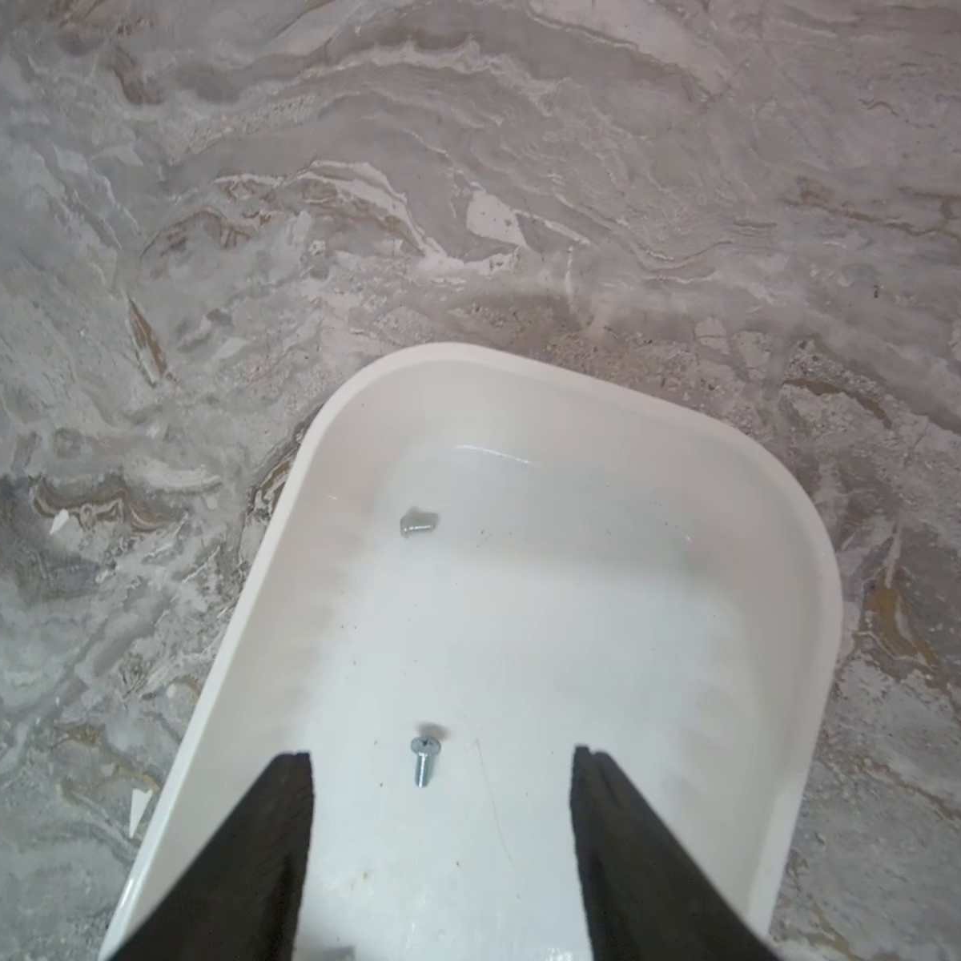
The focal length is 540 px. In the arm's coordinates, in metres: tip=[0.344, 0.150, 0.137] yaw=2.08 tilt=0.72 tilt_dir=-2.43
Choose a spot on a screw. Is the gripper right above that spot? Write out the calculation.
Screw: at (425, 745)
Going straight down, the gripper lands at: (503, 686)
Offset right in the picture ~ -0.030 m
Offset up in the picture ~ -0.021 m
Picture right, in the arm's axes = (cos(yaw), sin(yaw)) = (cos(2.08), sin(2.08)) = (-0.487, 0.873)
Picture up, in the arm's axes = (-sin(yaw), cos(yaw)) = (-0.873, -0.487)
Move = offset right * picture right + offset up * picture up = -0.030 * (-0.487, 0.873) + (-0.021) * (-0.873, -0.487) = (0.033, -0.016) m
Goal = tip + move = (0.344, 0.150) + (0.033, -0.016) = (0.377, 0.134) m
Distance to move = sqrt(0.033**2 + (-0.016)**2) = 0.037 m
Lined up (within 0.02 m)? 0.037 >= 0.02, so no
